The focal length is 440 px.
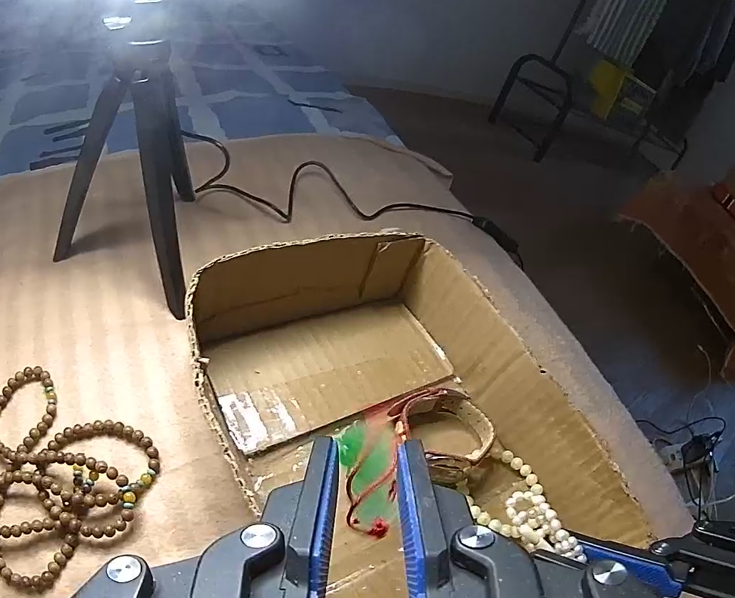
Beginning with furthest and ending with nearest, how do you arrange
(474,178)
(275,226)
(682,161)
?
(682,161) → (474,178) → (275,226)

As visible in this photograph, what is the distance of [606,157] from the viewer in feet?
6.839

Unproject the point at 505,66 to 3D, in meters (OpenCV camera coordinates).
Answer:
(0.651, -1.123, 1.817)

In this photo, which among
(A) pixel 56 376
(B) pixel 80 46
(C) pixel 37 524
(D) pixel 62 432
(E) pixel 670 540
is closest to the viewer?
(E) pixel 670 540

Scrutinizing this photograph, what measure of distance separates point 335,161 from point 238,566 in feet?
1.454

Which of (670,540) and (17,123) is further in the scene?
(17,123)

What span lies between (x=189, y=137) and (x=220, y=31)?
573 mm

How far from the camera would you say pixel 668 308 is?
3.869 feet

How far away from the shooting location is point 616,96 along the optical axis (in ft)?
5.326

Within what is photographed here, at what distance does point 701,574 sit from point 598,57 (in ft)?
6.697

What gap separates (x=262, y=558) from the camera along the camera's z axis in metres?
0.068

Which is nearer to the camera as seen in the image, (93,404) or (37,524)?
(37,524)

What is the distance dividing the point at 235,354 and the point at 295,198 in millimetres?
188

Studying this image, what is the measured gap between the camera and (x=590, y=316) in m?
1.002

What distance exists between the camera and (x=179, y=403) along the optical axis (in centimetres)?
23.0

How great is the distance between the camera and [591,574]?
0.198 ft

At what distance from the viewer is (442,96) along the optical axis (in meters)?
1.844

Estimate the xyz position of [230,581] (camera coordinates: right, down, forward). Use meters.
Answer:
(-0.023, 0.047, 0.061)

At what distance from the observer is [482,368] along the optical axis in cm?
27.6

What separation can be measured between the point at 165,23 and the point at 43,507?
0.894ft

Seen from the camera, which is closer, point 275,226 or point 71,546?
point 71,546

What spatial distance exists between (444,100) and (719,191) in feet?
4.107

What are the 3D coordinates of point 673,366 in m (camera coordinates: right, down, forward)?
(0.832, 0.164, 0.974)
